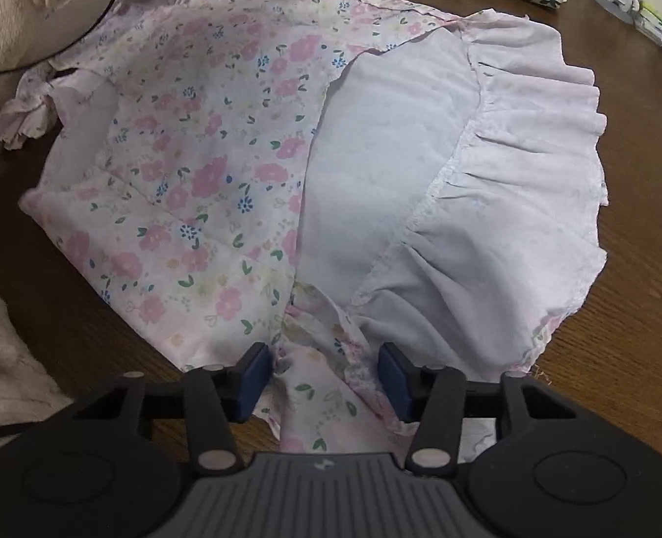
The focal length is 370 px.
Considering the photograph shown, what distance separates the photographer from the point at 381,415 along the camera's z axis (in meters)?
0.13

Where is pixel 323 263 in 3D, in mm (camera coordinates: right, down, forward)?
(-4, -3, 173)

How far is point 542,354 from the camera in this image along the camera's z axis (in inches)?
6.48

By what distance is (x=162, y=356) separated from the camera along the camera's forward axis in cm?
16.8

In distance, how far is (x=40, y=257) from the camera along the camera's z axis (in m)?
0.19

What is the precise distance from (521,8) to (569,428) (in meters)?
0.45

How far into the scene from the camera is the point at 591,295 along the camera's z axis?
6.90 inches

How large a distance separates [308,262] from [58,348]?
15.8cm

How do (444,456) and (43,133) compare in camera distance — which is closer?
(444,456)

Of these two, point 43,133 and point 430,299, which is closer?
point 430,299

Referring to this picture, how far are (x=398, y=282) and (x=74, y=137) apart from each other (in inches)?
10.30

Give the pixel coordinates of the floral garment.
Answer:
(208, 176)

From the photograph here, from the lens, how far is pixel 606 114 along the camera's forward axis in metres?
0.24

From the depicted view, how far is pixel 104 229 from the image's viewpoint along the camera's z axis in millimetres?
183

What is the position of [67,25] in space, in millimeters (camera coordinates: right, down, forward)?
(-374, -347, 332)

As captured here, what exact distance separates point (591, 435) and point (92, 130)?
0.32 meters

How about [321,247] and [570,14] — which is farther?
[570,14]

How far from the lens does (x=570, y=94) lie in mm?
180
